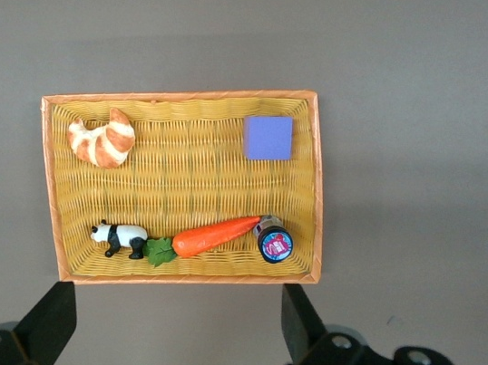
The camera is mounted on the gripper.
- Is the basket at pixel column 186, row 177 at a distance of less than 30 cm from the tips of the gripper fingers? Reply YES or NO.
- NO
